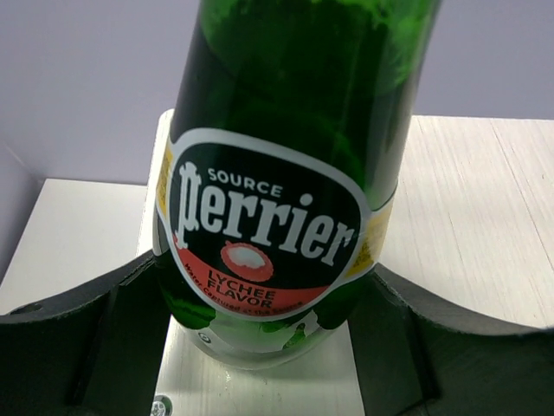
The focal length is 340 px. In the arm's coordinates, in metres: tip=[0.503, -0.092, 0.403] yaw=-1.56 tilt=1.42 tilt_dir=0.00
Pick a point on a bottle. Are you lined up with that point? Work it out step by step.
Bottle: at (278, 182)
Spot straight below the gripper: (262, 250)
Error right in the picture ≈ 0.000 m
Error up in the picture ≈ -0.015 m, after correcting for the viewing angle (in raw pixels, the point is above the landing spot)
Picture right, in the arm's axes = (cos(yaw), sin(yaw)) = (cos(-1.56), sin(-1.56)) = (0.011, -1.000)
Picture up, in the arm's axes = (-sin(yaw), cos(yaw)) = (1.000, 0.011)
Move = error right × picture right + error up × picture up = 0.000 × (0.011, -1.000) + (-0.015) × (1.000, 0.011) = (-0.015, 0.000) m
Target = tip + move = (0.503, -0.092) + (-0.015, 0.000) = (0.488, -0.092) m
Distance to move = √((-0.015)² + 0.000²) = 0.015 m
Lined up (within 0.02 m)? 0.015 < 0.02, so yes
